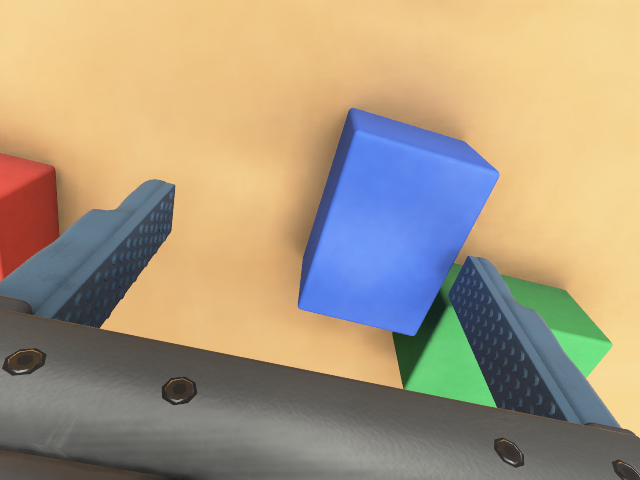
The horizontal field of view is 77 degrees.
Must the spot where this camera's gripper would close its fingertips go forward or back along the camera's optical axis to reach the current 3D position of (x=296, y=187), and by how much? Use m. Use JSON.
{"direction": "forward", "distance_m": 0.049}

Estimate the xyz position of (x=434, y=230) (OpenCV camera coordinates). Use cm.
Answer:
(4.6, -0.4, 16.1)

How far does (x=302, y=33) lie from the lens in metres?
0.17

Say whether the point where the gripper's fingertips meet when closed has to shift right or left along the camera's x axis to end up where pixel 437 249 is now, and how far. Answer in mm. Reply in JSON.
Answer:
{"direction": "right", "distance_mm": 48}

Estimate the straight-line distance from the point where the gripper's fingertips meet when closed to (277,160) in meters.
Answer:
0.06

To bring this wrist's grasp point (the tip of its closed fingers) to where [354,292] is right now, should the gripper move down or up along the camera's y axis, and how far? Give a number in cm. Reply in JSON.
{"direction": "down", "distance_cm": 2.2}

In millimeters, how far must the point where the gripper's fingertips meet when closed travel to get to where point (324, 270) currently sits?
22

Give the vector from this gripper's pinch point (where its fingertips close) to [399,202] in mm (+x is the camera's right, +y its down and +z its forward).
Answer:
(30, -16, 3)

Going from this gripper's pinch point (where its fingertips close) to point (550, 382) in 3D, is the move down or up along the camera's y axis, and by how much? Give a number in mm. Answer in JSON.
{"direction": "down", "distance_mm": 34}

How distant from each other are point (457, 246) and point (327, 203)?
0.185 feet

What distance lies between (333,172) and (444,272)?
0.212 ft

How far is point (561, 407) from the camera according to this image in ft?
0.30

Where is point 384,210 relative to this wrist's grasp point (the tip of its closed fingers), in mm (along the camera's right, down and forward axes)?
(25, -13, 5)

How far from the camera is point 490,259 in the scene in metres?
0.22

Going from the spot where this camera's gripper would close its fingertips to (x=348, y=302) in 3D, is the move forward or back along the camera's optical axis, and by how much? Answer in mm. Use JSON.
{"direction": "forward", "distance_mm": 27}

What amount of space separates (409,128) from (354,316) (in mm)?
87

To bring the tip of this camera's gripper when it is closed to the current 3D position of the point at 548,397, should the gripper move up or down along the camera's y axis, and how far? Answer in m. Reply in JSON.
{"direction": "down", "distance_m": 0.037}

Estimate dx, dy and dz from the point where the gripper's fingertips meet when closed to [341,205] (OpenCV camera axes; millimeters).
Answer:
(8, -15, 4)

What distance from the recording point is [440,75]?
175 millimetres

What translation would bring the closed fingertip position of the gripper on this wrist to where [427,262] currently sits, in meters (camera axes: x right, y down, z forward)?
(0.045, 0.008, 0.016)
